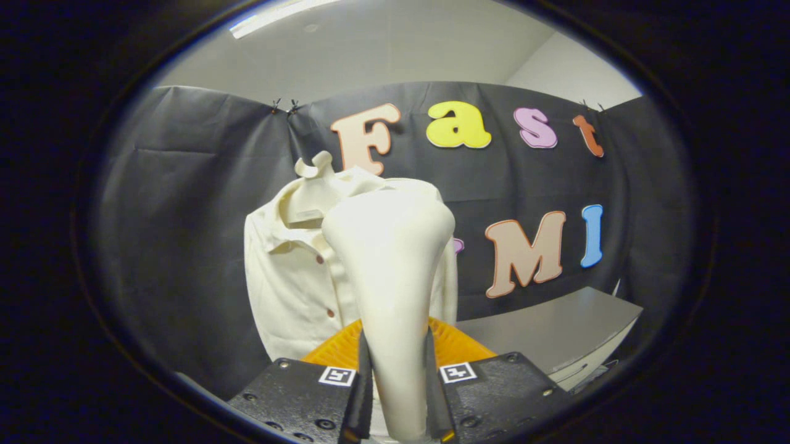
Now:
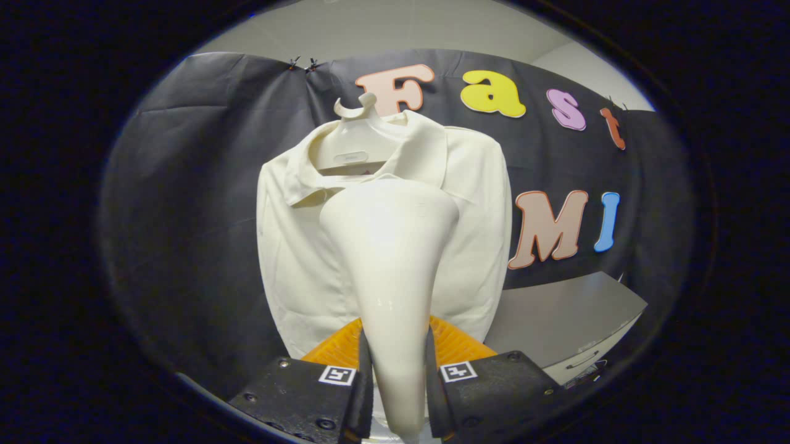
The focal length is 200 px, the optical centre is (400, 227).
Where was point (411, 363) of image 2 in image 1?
moved
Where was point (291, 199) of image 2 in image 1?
[267, 247]
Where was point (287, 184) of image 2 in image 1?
[264, 234]
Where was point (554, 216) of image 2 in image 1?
[530, 241]
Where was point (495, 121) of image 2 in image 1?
[461, 155]
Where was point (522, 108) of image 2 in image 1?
[487, 137]
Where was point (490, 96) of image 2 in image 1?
[455, 129]
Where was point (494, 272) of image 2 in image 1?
[436, 307]
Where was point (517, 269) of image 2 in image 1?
[497, 297]
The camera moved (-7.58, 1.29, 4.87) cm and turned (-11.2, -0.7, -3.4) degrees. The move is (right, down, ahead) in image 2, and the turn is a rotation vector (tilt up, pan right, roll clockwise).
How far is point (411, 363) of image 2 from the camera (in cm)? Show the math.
Same point in image 1: it moved, so can't triangulate
Depth by eye ≈ 8.9 cm
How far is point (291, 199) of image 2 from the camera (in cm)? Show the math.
Same point in image 1: (267, 247)
Lens distortion: too large to triangulate
Depth by eye ≈ 23.9 cm
